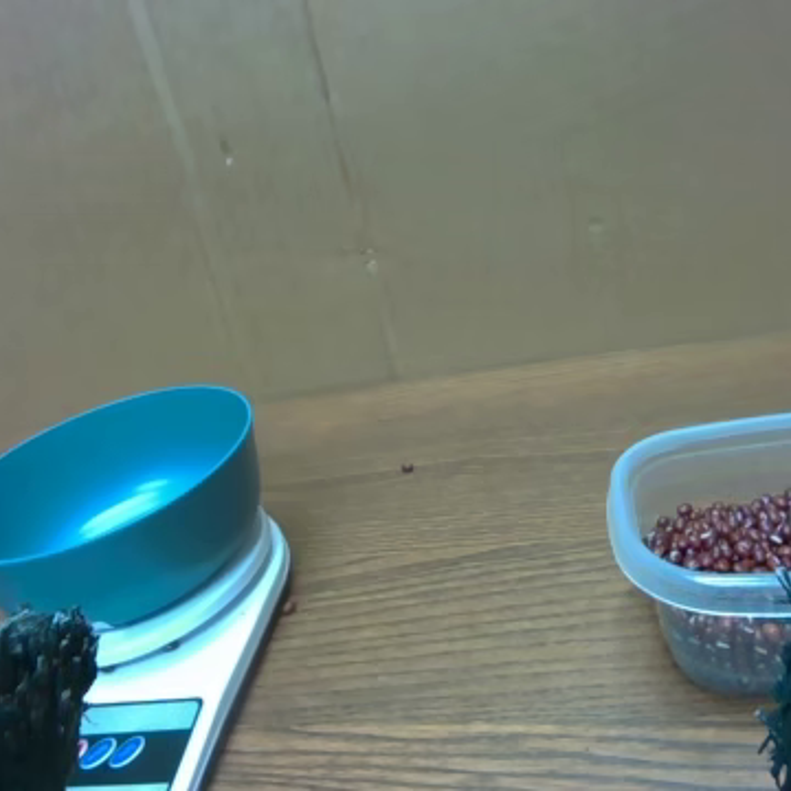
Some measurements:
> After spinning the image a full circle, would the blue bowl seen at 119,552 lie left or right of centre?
Left
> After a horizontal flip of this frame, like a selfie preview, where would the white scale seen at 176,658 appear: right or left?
Right
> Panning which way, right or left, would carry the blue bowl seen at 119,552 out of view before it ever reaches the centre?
Right
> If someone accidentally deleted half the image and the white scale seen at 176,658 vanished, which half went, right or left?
Left
